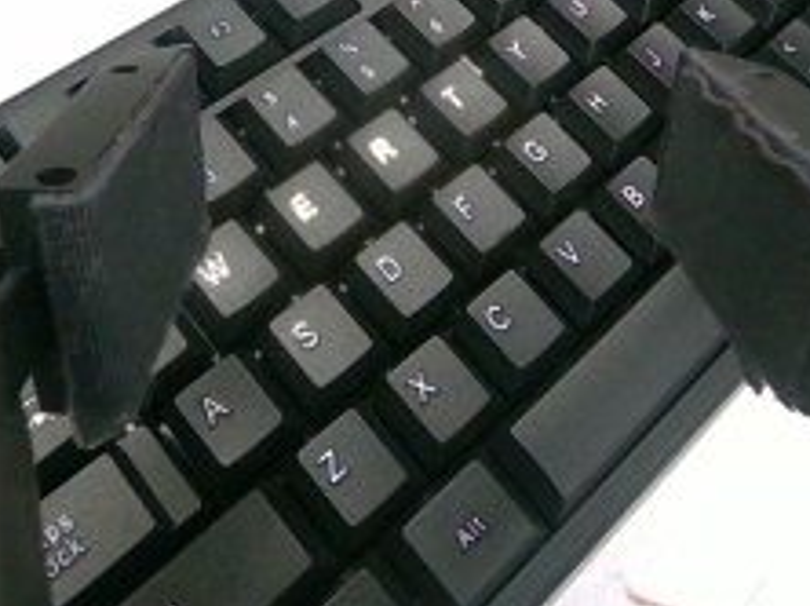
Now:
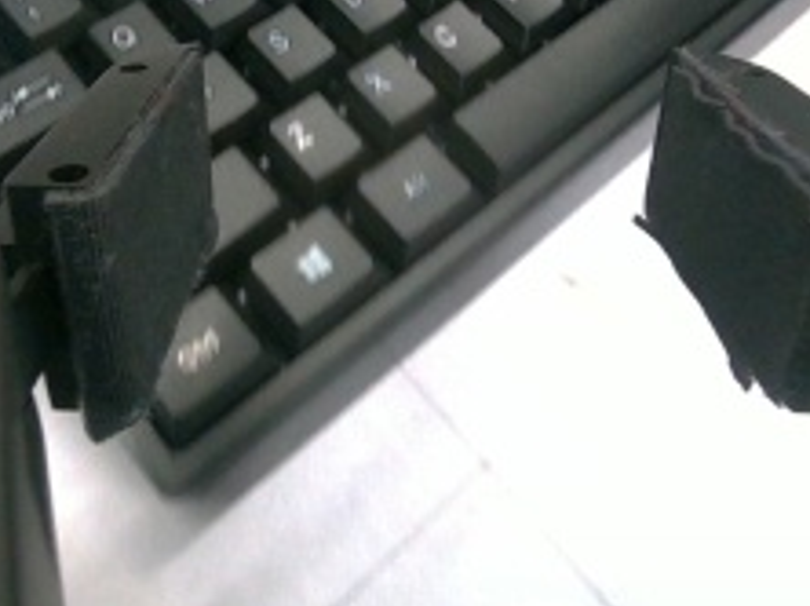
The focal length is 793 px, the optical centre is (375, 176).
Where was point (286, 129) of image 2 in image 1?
[315, 458]
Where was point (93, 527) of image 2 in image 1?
out of view
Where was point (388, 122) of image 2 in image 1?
[434, 442]
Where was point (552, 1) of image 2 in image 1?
[619, 265]
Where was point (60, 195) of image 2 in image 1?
on the gripper
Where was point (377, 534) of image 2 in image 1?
out of view
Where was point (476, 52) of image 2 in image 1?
[533, 339]
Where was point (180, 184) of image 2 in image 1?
on the gripper
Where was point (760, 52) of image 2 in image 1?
out of view
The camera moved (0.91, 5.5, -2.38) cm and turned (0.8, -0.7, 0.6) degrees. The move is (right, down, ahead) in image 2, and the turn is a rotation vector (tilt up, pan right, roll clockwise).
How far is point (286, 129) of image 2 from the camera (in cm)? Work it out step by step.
Same point in image 1: (315, 458)
Lens distortion: small
Without the rotation = (315, 458) rotated by (-0.8, 0.7, -0.6) degrees = (327, 471)
Parallax in y = 471 - 129 = 342 px
Pixels from centre = 471 - 176 = 295 px
Depth = (focal length · move down - pixels from centre · move ahead) / parallax = (793 · 5.5 - 295 · (-2.38)) / 342 = (4361.5 - (-702.1)) / 342 = 5063.6 / 342 = 14.8 cm
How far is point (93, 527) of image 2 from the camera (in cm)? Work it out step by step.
Same point in image 1: out of view, so can't triangulate
Estimated depth ≈ 12.7 cm
